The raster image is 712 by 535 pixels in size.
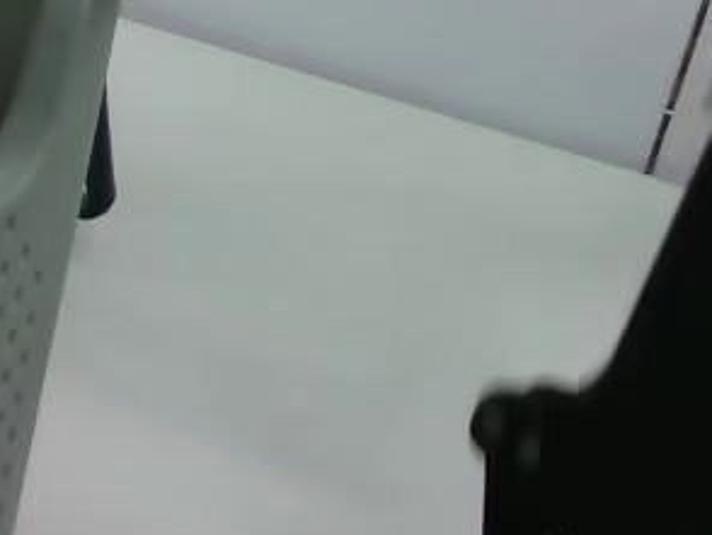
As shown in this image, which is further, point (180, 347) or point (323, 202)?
point (323, 202)

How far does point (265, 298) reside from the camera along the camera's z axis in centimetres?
59.2

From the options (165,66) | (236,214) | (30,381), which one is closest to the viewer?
(30,381)

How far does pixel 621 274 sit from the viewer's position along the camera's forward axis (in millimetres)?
705

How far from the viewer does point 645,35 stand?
847 mm

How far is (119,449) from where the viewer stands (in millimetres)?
469

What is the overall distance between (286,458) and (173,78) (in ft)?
1.24

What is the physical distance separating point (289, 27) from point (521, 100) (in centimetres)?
14.8

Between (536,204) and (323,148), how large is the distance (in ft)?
0.37

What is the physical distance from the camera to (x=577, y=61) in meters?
0.86

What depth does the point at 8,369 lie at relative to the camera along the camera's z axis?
309 millimetres

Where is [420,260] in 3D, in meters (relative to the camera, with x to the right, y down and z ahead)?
(0.029, -0.003, 0.666)

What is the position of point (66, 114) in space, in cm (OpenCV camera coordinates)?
(-5.6, -2.9, 28.0)

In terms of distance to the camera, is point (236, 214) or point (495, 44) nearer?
point (236, 214)

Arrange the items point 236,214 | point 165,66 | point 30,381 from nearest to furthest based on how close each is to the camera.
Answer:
point 30,381, point 236,214, point 165,66

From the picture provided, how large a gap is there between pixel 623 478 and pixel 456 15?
581 millimetres

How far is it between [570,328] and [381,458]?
0.16m

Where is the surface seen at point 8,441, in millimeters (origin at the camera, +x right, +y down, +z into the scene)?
(-77, 39, 325)

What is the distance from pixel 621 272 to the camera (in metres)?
0.71

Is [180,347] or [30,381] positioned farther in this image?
[180,347]

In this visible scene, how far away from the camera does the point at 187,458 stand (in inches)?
18.68

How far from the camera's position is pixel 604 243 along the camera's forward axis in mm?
737

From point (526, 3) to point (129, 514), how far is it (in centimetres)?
50.5
